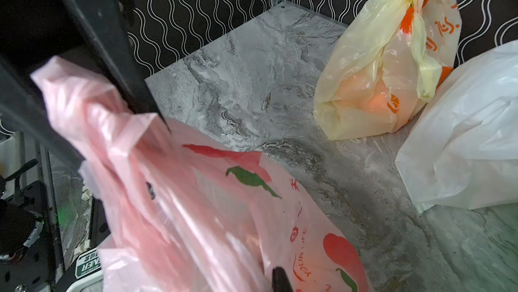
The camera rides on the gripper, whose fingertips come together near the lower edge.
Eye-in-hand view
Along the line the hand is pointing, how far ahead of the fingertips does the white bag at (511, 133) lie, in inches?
5.8 inches ahead.
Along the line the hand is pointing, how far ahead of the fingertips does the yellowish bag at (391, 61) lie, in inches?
10.7 inches ahead.
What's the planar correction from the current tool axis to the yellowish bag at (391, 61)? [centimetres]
Aligning the claw with the yellowish bag at (391, 61) in the tool frame takes 17.0 centimetres right and 4.3 centimetres up.
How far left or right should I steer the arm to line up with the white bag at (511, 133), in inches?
Around 9.3 inches right.
